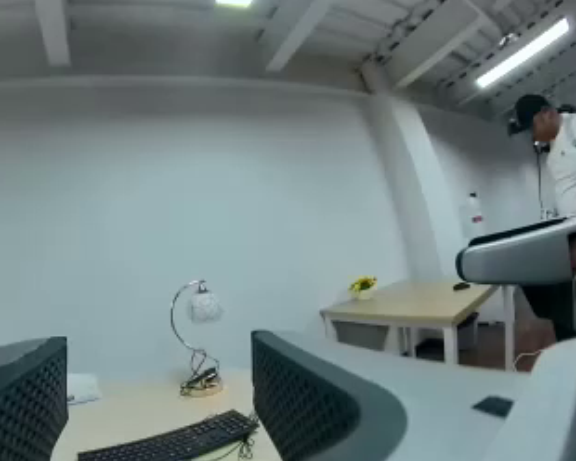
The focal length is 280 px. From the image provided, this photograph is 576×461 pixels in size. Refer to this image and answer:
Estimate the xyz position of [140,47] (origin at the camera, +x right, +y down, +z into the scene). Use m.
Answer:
(-1.027, -1.427, 1.665)

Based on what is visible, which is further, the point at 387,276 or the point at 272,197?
the point at 387,276

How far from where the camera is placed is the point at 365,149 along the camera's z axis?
2957 mm

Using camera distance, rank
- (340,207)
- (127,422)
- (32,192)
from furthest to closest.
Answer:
(340,207) > (32,192) > (127,422)

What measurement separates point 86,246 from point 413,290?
2269 millimetres

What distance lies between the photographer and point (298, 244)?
223.9cm

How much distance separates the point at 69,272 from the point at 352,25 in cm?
323.3

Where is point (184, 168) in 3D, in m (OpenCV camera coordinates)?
(-0.689, -0.431, 1.811)

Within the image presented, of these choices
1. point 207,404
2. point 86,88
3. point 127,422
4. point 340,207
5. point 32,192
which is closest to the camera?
point 127,422

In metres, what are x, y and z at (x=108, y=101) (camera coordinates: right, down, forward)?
(-1.203, -0.926, 1.554)

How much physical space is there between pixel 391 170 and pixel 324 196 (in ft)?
3.55

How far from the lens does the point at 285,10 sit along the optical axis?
193.0 centimetres

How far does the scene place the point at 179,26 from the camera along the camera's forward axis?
1782mm

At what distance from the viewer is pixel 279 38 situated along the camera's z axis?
6.826ft

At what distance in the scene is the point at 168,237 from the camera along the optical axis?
1669mm

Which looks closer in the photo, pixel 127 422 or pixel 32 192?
pixel 127 422

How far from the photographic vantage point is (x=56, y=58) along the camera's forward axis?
120.9cm

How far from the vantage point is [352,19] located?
7.888 ft

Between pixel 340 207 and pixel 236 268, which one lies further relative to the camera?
pixel 340 207

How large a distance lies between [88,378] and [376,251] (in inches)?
97.19

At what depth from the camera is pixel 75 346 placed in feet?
4.10

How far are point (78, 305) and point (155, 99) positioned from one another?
1.56 metres

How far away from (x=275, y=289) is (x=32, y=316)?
1610 mm
